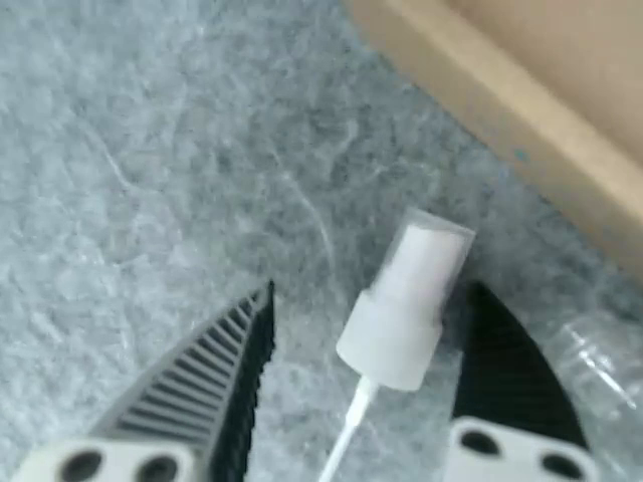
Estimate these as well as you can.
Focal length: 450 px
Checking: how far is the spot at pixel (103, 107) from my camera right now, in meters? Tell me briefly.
The distance between the lens and the spot at pixel (103, 107) is 0.145 meters.

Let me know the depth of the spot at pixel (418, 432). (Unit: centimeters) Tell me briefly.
Relative to the camera, the spot at pixel (418, 432) sits at a depth of 12.8 centimeters.

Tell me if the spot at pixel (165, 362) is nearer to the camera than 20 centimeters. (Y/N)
Y

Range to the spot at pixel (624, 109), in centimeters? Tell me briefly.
From the lens, the spot at pixel (624, 109) is about 10.7 centimeters away.

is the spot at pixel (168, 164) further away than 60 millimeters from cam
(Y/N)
Y

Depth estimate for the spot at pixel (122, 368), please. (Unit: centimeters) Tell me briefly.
The spot at pixel (122, 368) has a depth from the camera of 15.3 centimeters.

